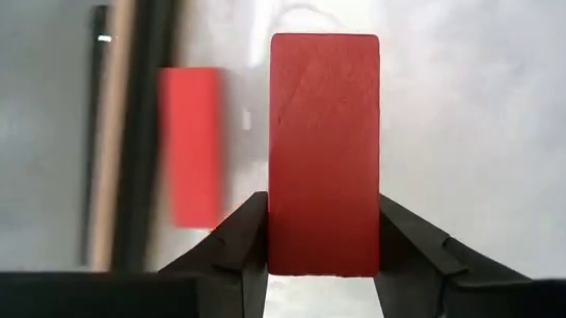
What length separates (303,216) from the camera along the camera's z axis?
0.281ft

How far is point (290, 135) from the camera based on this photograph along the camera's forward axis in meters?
0.09

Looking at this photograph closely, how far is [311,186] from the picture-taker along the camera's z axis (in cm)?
8.6

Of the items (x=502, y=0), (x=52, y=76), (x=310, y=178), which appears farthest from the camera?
(x=52, y=76)

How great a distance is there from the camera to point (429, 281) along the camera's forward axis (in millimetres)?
65

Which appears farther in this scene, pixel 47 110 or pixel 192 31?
pixel 47 110

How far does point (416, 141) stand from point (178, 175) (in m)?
0.14

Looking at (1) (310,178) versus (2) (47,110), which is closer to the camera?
(1) (310,178)

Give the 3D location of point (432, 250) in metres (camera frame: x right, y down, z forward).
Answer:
(0.030, 0.019, 0.068)

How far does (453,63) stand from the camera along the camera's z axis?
0.630ft

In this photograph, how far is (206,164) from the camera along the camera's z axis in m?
0.20

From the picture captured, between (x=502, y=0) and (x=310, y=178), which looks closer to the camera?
(x=310, y=178)

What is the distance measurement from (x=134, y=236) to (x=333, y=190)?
164 mm

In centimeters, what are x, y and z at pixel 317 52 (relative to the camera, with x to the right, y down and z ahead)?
(0.9, -2.7, 8.6)

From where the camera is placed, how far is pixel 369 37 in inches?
3.41

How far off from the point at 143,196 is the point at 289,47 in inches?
6.03

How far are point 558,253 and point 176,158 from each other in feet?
0.80

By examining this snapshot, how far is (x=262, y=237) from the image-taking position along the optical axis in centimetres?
8.3

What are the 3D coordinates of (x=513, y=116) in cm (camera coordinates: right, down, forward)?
(13.5, -2.5, 19.7)

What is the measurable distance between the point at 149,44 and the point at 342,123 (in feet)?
0.46

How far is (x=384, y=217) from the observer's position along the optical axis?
8.7 cm

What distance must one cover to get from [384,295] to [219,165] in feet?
0.44

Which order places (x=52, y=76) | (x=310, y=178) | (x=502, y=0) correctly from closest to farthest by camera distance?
1. (x=310, y=178)
2. (x=502, y=0)
3. (x=52, y=76)
